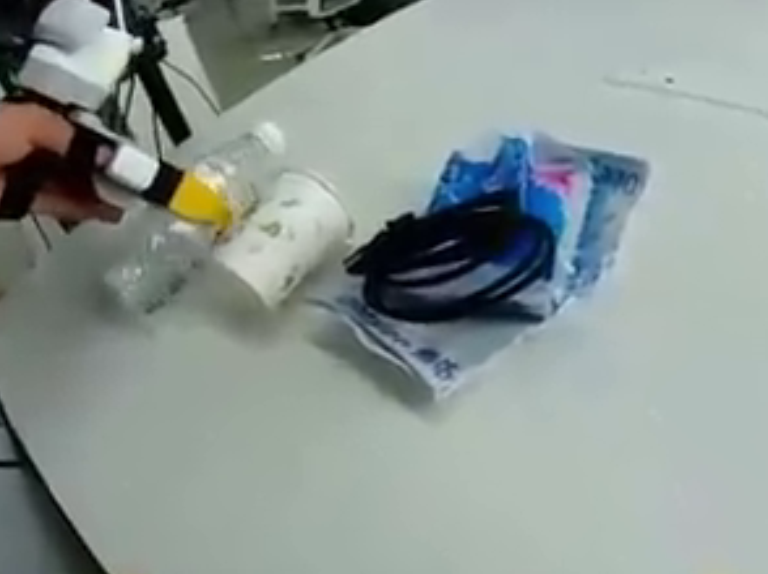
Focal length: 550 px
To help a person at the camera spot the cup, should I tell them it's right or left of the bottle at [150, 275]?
right
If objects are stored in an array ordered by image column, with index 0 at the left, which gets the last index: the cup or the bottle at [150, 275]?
the cup
